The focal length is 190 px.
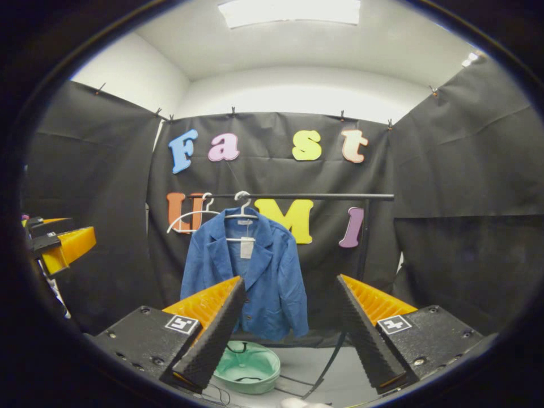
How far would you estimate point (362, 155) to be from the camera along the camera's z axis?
109.9 cm

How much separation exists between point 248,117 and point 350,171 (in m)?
0.85

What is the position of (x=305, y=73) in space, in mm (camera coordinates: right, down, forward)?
(301, -1577, 1432)

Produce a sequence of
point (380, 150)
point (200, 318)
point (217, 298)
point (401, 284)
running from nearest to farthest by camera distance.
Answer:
point (200, 318) < point (217, 298) < point (401, 284) < point (380, 150)

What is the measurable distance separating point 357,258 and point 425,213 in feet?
1.88

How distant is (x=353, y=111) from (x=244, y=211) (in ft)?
4.19

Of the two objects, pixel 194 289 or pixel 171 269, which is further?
pixel 171 269

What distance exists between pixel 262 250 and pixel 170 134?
1.27m

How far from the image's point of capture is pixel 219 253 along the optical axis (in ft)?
1.98

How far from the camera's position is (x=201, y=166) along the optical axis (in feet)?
3.81

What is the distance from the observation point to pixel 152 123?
1.07 metres

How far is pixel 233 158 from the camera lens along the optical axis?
1.16m

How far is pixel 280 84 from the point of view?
56.00 inches

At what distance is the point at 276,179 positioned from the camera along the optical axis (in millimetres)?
1135

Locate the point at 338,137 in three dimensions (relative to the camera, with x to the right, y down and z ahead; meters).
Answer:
(0.459, -0.540, 1.143)

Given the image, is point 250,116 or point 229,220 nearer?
point 229,220

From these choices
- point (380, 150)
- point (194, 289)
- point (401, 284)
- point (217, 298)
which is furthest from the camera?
point (380, 150)

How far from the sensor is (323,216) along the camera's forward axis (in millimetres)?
1087

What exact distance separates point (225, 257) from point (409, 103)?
212.3 cm

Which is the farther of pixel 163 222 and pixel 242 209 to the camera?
pixel 163 222

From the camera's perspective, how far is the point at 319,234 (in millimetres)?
1072

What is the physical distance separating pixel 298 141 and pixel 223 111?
0.76 metres

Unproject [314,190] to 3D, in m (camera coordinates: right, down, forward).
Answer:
(0.264, -0.096, 1.113)
